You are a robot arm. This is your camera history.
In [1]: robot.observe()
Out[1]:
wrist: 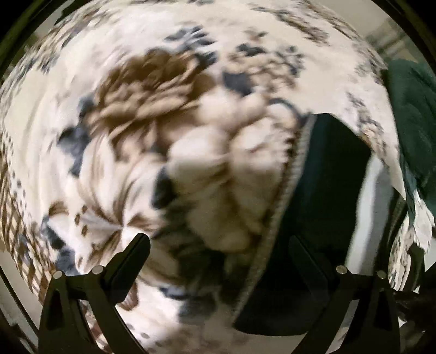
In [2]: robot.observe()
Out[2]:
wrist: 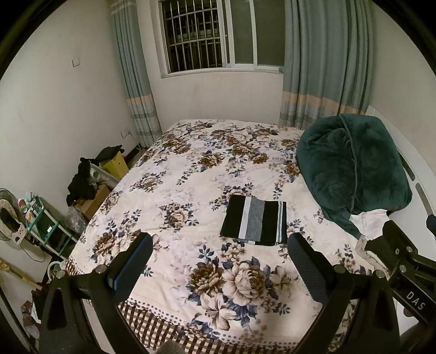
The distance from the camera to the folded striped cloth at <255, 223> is 70.1 centimetres.
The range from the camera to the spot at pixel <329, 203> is 73.9 centimetres.
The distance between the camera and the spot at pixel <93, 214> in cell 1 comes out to 11.4 centimetres.
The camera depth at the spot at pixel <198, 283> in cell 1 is 13.5 centimetres.
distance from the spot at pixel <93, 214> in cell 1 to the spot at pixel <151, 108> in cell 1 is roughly 11.0 centimetres
